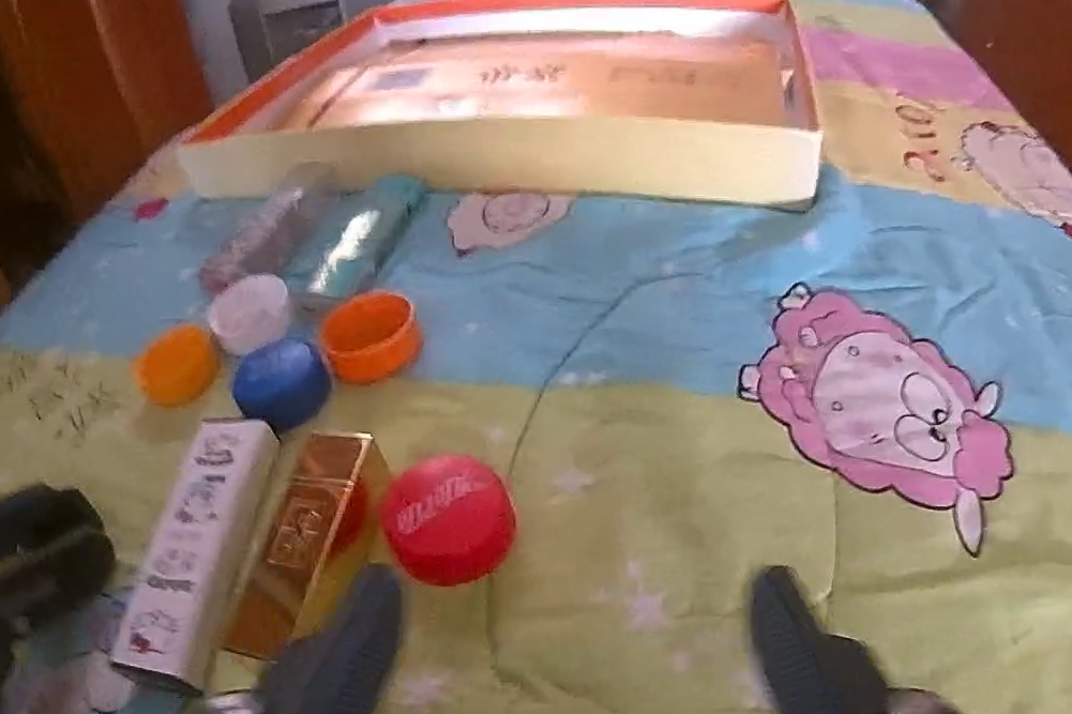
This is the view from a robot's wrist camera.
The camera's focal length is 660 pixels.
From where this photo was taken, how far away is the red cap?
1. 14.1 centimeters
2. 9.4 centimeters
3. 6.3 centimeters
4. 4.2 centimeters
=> 1. 14.1 centimeters
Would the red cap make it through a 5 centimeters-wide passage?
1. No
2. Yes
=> 2. Yes
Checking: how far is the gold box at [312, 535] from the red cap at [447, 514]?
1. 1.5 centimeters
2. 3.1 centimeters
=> 2. 3.1 centimeters
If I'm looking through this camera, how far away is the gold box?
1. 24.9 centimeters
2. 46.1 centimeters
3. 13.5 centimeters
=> 3. 13.5 centimeters
